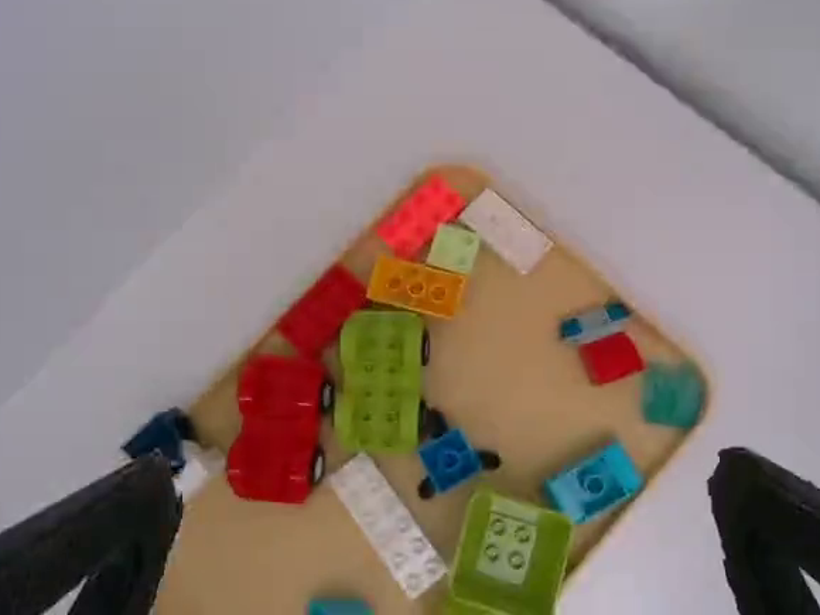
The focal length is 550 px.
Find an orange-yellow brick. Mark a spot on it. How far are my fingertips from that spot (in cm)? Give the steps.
Where the fingertips would meet: at (446, 481), depth ≈ 9.5 cm
Orange-yellow brick: at (410, 286), depth ≈ 39.4 cm
Ahead = object depth - fingertip depth = 39.4 - 9.5 = 29.9 cm
Right of the fingertips ≈ -2.4 cm
Down from the fingertips ≈ -3.1 cm
Distance = √(ahead² + right² + down²) = √(29.9² + (-2.4)² + (-3.1)²) = 30.2 cm
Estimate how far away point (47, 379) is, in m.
0.42
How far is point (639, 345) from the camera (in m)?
0.40
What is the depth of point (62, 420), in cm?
41.4
